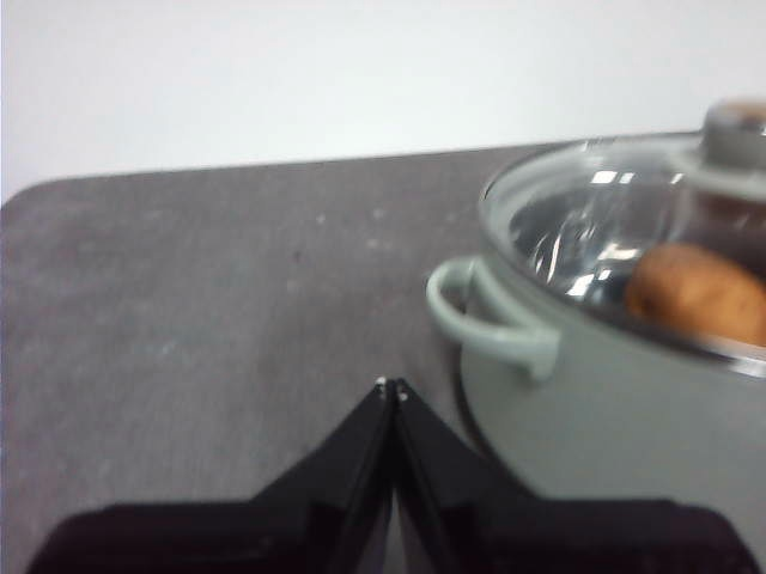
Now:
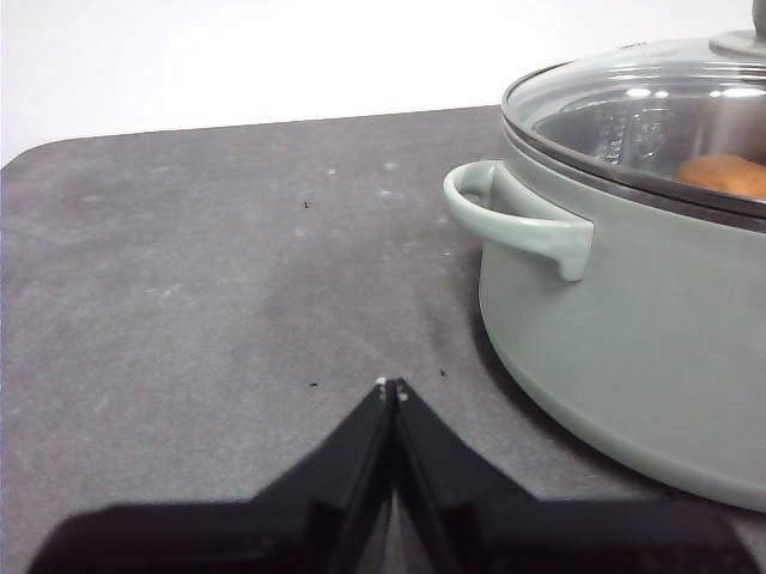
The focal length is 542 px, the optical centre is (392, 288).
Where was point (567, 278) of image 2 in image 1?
[537, 379]
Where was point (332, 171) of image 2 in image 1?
[322, 219]
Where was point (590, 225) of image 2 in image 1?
[555, 336]
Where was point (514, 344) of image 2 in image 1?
[490, 422]
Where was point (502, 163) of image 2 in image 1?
[479, 259]
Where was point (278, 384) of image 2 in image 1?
[272, 448]
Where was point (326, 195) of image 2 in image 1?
[316, 245]
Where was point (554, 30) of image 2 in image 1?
[535, 80]
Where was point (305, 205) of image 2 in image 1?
[297, 255]
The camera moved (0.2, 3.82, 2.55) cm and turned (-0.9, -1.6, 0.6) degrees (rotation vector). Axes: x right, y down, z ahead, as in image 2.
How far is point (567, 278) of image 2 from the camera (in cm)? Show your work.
In image 1: (537, 379)
Lens distortion: small
Without the rotation = (537, 379) rotated by (0.9, 1.6, -0.6) degrees = (554, 369)
Disparity in y = 369 - 278 = 91 px
Pixels from centre = 369 - 288 = 81 px
Depth = (focal length * move down - pixels from centre * move ahead) / disparity = (542 * 3.82 - 81 * 2.55) / 91 = (2070.44 - 206.55) / 91 = 1863.89 / 91 = 20.5 cm
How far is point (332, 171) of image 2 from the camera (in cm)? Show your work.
In image 1: (322, 219)
Lens distortion: small
Without the rotation = (322, 219) rotated by (0.9, 1.6, -0.6) degrees = (336, 211)
Disparity in y = 211 - 171 = 40 px
Pixels from centre = 211 - 288 = -77 px
Depth = (focal length * move down - pixels from centre * move ahead) / disparity = (542 * 3.82 - (-77) * 2.55) / 40 = (2070.44 - (-196.35)) / 40 = 2266.79 / 40 = 56.7 cm
